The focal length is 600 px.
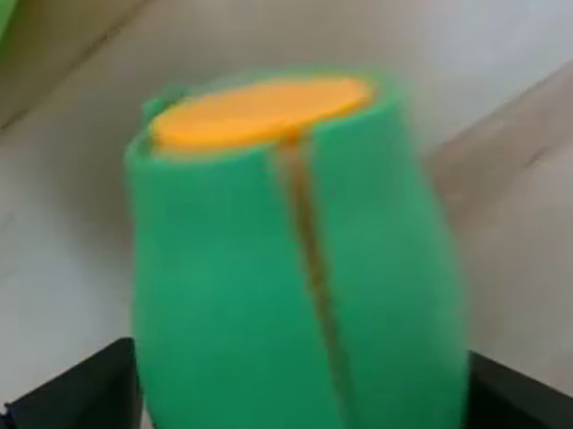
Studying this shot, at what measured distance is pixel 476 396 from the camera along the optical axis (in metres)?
0.088

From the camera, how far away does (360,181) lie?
3.21 inches

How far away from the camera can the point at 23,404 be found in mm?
73

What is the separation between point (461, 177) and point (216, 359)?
0.064 m

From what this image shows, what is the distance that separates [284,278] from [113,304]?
0.064 m

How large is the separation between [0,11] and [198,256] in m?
0.048

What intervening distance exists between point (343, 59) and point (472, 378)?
5.9 cm

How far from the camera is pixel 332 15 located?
0.357ft

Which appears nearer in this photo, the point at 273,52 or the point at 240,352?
the point at 240,352

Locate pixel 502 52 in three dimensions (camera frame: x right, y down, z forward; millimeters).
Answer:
(38, -29, 111)

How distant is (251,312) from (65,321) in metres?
0.070

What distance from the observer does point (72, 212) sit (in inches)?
4.78

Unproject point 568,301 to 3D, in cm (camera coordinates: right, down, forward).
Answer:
(5.8, 1.8, 12.8)

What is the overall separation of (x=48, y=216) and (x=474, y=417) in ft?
0.293

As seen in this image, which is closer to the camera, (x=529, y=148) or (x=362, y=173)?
(x=362, y=173)

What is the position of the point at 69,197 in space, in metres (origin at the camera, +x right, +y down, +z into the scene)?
(-0.045, -0.003, 0.120)

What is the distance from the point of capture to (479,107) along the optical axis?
11.5 cm

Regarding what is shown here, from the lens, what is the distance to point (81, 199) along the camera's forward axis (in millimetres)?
120

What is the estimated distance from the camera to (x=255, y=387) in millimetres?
81

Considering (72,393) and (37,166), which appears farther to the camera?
(37,166)

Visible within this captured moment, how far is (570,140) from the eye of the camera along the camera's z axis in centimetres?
11.7
